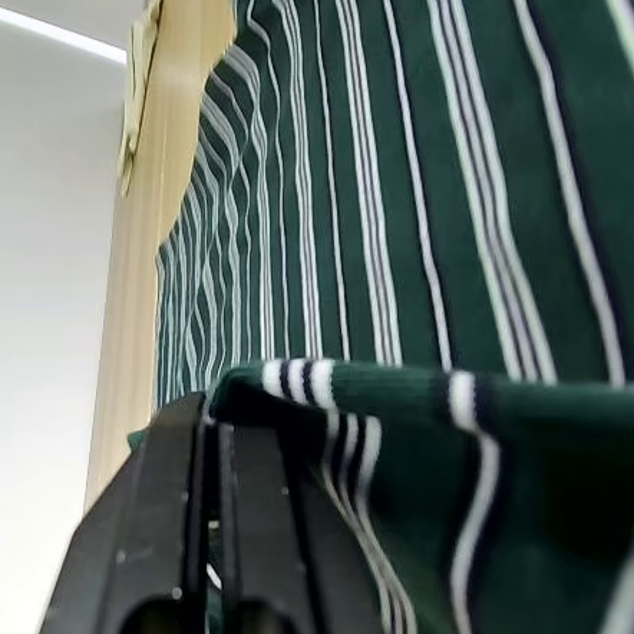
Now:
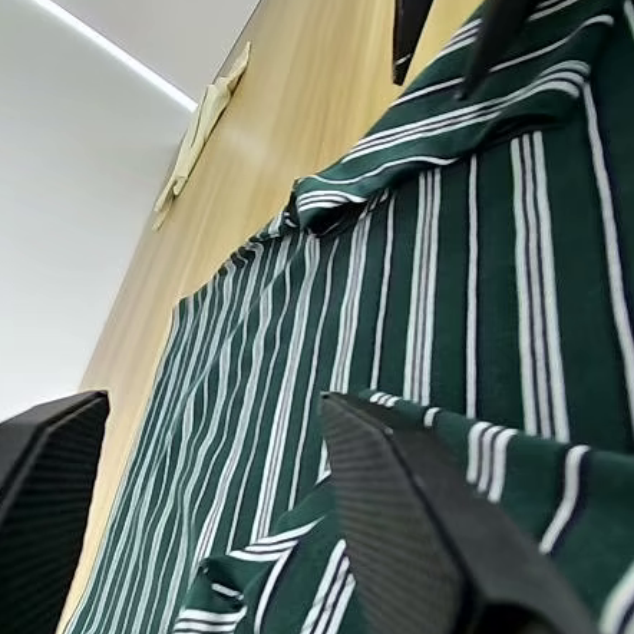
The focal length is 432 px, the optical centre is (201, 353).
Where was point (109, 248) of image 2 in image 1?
[86, 228]
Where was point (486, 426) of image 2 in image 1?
moved
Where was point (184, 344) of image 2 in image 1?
[172, 286]
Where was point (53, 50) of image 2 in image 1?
out of view
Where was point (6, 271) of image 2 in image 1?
out of view
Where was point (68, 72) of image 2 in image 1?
out of view
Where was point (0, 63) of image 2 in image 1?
out of view
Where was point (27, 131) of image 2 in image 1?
out of view
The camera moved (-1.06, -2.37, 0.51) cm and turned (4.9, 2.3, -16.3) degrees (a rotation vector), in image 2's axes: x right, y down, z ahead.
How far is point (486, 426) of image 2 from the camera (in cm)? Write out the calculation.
In image 1: it moved, so can't triangulate
Depth by eye: about 10.3 cm
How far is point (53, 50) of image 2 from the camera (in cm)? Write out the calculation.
In image 1: out of view, so can't triangulate
Depth by eye: about 86.7 cm
